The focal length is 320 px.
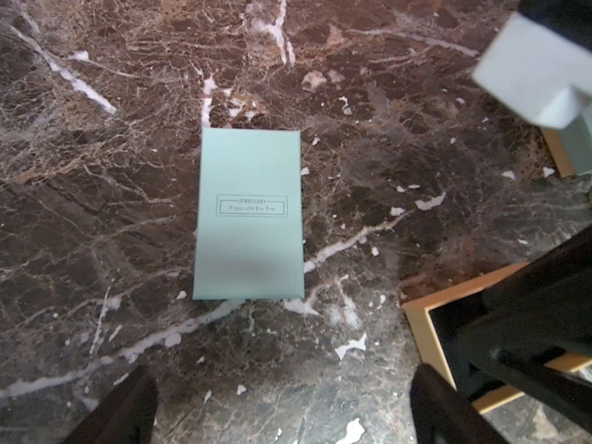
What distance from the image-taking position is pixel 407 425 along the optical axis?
178 millimetres

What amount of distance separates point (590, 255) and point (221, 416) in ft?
0.563

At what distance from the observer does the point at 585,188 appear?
221mm

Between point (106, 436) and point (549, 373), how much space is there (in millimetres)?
148

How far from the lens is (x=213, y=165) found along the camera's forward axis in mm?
160

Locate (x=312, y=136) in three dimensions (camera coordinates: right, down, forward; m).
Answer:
(0.010, -0.051, 0.200)

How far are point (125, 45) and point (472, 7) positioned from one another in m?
0.246

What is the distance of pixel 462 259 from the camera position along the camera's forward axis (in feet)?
0.654

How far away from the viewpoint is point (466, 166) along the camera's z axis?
211 millimetres

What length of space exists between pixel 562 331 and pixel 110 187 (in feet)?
0.672

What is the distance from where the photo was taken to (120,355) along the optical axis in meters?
0.163

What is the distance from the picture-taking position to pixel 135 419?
0.085 m

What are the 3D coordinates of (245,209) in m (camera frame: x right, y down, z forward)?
(-0.025, -0.006, 0.158)

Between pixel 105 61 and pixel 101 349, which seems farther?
pixel 105 61

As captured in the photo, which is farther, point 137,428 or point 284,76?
point 284,76

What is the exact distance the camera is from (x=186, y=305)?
0.566ft

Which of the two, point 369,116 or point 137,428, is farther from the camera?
point 369,116
